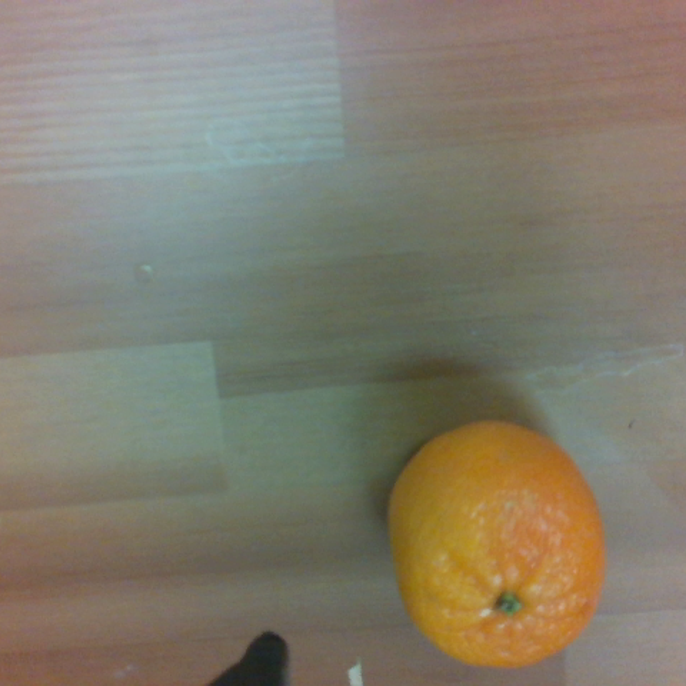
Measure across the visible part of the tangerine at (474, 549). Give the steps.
Real size ≈ 4.5 cm
Edges: (396, 565), (600, 524)
Size in the image = sqrt((600 - 396)^2 + (565 - 524)^2) = 208 px
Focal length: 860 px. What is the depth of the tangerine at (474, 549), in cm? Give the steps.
Distance from the camera = focal length * real size / size in the image = 860 * 4.5 / 208 = 18.6 cm
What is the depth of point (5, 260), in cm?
20.5
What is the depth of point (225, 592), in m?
0.223
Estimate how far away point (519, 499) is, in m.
0.180
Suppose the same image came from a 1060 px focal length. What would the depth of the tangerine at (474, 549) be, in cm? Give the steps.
Distance from the camera = focal length * real size / size in the image = 1060 * 4.5 / 208 = 22.9 cm
